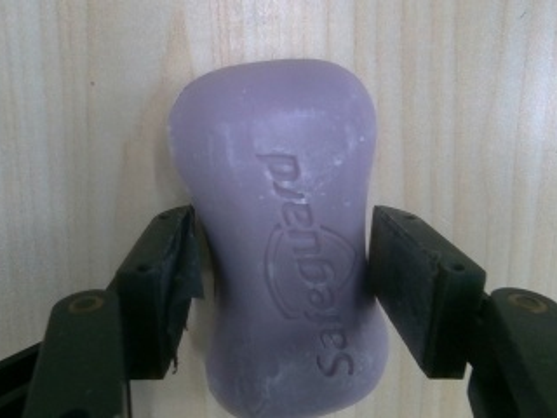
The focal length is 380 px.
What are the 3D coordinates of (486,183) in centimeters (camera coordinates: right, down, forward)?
(7.3, -0.9, 14.0)

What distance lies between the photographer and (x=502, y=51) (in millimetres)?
131

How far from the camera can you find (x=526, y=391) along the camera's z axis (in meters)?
0.05

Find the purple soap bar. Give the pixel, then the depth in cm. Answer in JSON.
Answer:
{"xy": [281, 239], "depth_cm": 7.6}

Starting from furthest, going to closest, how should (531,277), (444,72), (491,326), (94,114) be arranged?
(531,277) > (444,72) > (94,114) > (491,326)

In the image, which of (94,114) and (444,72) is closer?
(94,114)

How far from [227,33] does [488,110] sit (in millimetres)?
92

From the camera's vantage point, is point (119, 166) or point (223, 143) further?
point (119, 166)

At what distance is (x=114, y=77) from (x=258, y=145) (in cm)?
5.5

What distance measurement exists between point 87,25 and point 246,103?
58 mm

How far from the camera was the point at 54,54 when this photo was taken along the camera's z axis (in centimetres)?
9.4

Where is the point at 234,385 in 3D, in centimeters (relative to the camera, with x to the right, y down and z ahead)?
(-1.0, 3.8, 8.0)

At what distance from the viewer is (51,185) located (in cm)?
10.0

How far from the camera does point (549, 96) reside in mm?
140

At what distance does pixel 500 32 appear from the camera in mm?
129

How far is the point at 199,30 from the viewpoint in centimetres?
10.3

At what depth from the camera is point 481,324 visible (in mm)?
68

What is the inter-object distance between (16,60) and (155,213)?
0.176 ft
